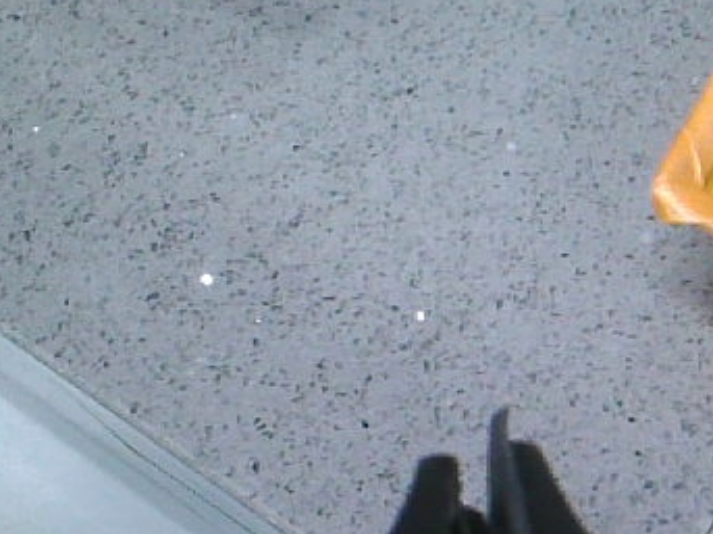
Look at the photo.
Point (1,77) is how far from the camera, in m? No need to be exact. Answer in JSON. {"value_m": 0.40}
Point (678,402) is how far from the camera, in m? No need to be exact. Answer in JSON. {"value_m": 0.30}
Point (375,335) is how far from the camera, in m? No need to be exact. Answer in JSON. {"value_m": 0.33}
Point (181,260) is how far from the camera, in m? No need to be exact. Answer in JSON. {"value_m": 0.35}
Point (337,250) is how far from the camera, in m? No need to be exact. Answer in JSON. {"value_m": 0.35}
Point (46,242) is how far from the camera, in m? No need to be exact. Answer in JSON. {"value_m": 0.36}
